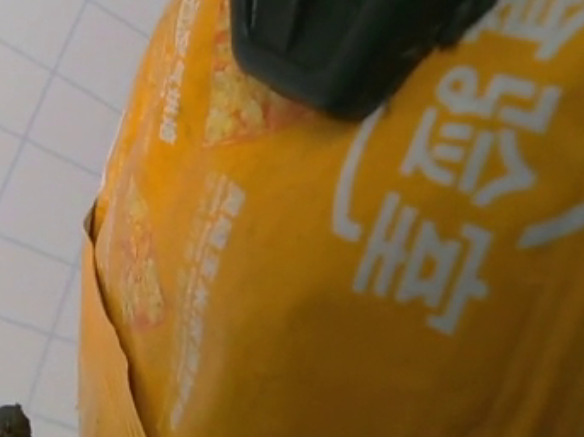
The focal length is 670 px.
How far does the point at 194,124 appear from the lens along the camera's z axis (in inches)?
2.73

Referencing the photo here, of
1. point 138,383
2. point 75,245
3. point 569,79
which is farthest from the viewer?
point 75,245

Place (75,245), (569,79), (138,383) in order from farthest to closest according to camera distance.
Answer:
1. (75,245)
2. (138,383)
3. (569,79)

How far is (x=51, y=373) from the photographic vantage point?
1.747ft

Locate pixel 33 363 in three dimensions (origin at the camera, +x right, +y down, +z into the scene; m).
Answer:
(-0.211, 0.118, 0.523)

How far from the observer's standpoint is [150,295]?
0.07 metres

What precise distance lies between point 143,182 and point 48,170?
0.49 m

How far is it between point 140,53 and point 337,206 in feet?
1.86

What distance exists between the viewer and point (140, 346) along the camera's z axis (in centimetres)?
7.6

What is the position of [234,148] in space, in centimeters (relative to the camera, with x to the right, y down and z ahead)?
(-0.6, -0.7, 6.3)

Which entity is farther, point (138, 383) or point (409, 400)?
point (138, 383)

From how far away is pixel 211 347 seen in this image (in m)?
0.06

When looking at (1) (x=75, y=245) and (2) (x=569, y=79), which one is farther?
(1) (x=75, y=245)

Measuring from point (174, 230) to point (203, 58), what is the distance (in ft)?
0.06

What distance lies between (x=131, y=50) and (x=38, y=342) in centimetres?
26.5

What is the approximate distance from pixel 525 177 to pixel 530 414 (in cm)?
1.7

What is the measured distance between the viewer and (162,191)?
74 mm

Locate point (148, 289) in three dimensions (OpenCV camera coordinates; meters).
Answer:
(-0.016, 0.008, 0.074)

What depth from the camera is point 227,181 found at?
63 millimetres

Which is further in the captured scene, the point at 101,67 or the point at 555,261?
the point at 101,67

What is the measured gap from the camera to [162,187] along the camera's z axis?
0.07m

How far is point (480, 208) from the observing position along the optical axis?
47 mm
